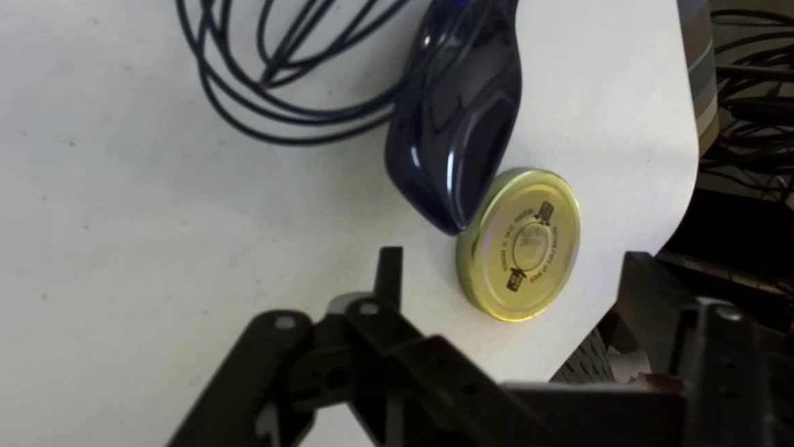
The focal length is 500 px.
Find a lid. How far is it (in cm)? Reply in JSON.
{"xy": [519, 240], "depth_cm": 20.6}
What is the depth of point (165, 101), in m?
0.131
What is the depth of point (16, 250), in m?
0.119
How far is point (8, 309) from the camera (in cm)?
12.0
